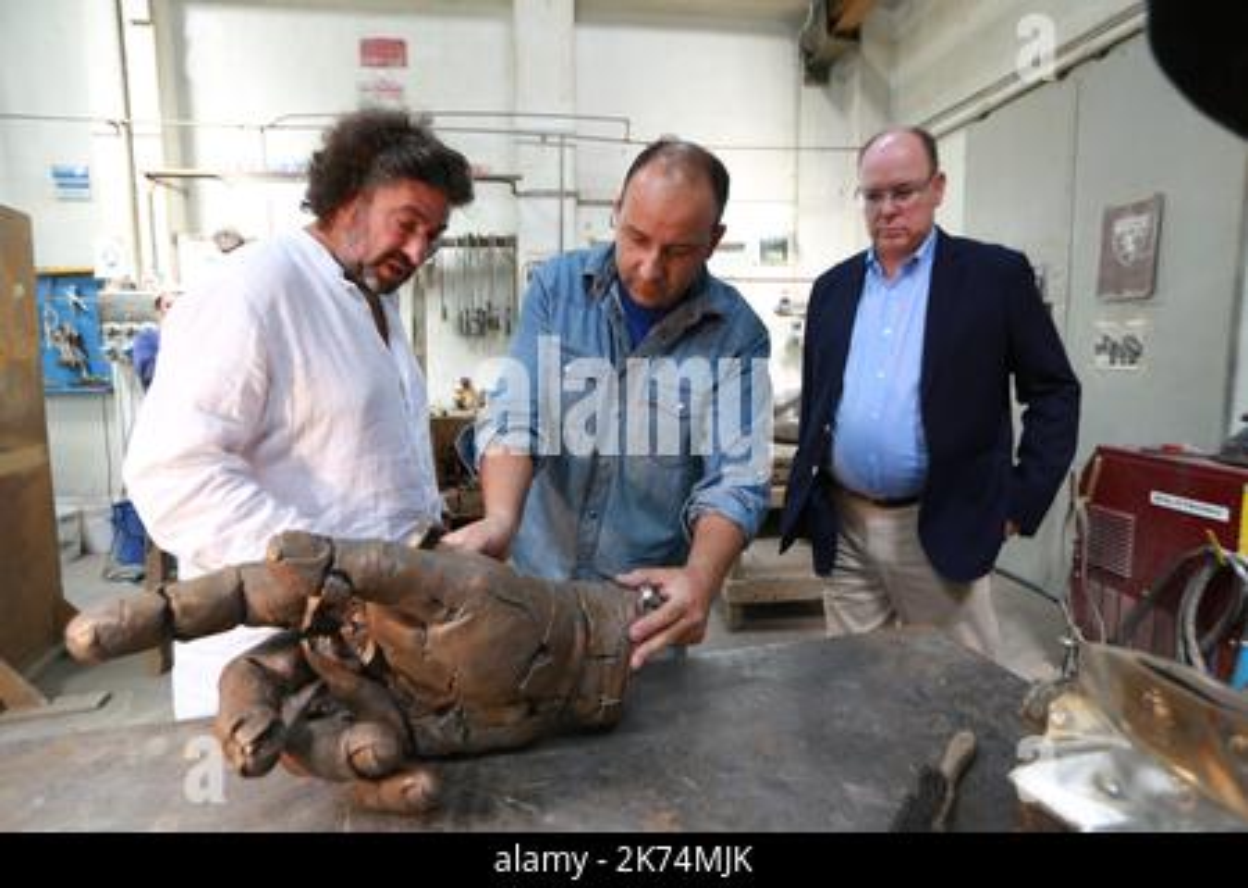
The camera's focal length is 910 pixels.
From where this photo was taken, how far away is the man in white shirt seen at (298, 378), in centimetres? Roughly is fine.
~126 cm.

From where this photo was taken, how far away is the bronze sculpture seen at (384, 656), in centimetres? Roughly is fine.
~99 cm.

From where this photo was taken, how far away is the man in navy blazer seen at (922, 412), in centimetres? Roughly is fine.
~174 cm.

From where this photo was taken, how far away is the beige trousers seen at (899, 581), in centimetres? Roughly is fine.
~184 cm.

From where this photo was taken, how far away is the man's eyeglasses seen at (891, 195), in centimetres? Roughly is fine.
~177 cm.

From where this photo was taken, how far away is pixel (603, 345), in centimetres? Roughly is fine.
~147 cm.

